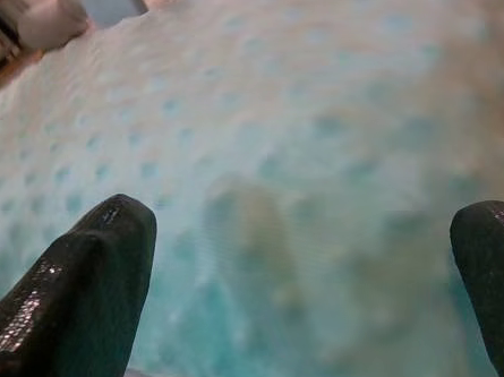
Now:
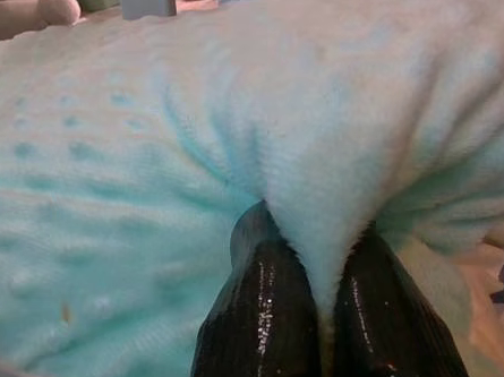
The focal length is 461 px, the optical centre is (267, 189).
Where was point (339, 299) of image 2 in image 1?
on the gripper
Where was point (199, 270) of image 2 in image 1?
out of view
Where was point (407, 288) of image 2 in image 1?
on the gripper
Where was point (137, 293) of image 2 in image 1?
out of view
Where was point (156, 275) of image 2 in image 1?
out of view
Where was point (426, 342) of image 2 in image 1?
on the gripper
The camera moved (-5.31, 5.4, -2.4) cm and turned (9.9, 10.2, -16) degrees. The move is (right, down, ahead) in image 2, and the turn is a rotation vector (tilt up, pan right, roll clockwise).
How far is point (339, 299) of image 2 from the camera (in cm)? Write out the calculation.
In image 1: it moves with the camera, so can't triangulate
Estimated depth ≈ 7.0 cm
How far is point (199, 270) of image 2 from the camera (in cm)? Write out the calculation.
In image 1: out of view, so can't triangulate
Estimated depth ≈ 10.7 cm
